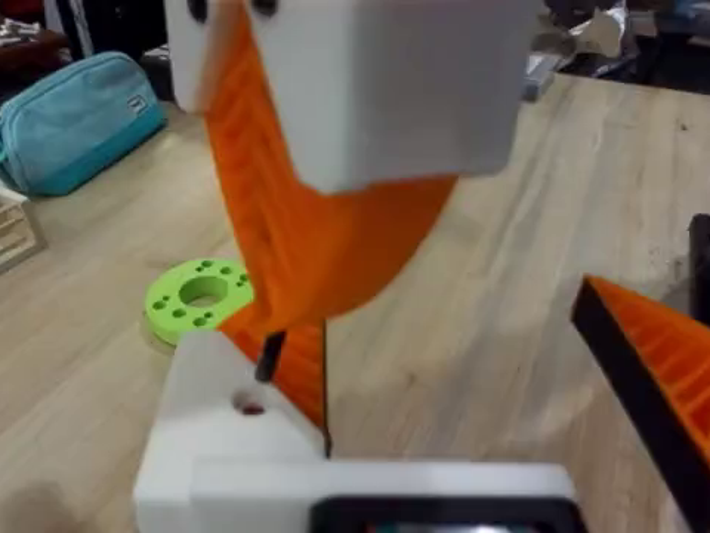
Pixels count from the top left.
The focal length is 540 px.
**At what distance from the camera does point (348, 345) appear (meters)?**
approx. 0.40 meters

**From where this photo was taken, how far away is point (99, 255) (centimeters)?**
approx. 47 centimeters

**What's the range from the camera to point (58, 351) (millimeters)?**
approx. 382 millimeters

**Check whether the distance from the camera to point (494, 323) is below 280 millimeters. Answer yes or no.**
no

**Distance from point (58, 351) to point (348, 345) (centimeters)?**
approx. 21 centimeters

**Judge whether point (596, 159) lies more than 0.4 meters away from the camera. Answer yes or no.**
yes

